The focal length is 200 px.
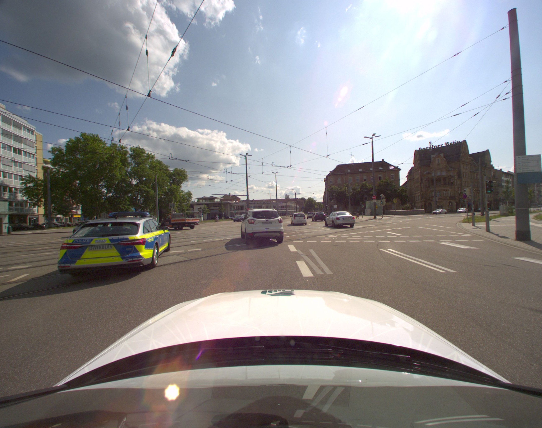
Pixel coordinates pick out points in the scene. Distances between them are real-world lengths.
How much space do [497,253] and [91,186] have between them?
205ft

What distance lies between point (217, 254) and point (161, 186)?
174 feet

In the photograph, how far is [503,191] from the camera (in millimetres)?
33050

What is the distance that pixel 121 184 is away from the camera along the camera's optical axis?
44.2 meters

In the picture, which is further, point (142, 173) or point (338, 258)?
point (142, 173)

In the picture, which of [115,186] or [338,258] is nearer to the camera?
[338,258]

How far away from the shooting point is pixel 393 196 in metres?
66.1

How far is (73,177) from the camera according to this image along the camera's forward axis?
42.7 metres

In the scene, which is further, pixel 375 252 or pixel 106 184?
pixel 106 184

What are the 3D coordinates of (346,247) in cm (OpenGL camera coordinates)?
(296, -142, -837)

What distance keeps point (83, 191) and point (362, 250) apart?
65486 mm

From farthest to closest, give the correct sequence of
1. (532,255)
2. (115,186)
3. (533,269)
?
(115,186) > (532,255) > (533,269)

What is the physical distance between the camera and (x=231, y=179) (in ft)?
78.3

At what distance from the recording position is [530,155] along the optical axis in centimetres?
904

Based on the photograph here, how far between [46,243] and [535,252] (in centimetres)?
2508

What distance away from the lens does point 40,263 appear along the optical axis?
22.2 feet

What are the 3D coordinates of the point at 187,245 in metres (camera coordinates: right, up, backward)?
(-4.38, -1.61, -10.11)

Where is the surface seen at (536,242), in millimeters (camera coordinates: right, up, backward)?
(10716, -1220, -8317)

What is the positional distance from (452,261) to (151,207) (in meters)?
67.7

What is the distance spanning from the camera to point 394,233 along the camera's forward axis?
41.4 feet

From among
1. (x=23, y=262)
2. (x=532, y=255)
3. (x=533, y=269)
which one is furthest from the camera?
(x=23, y=262)

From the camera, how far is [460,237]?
10636 mm

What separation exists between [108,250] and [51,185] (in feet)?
177
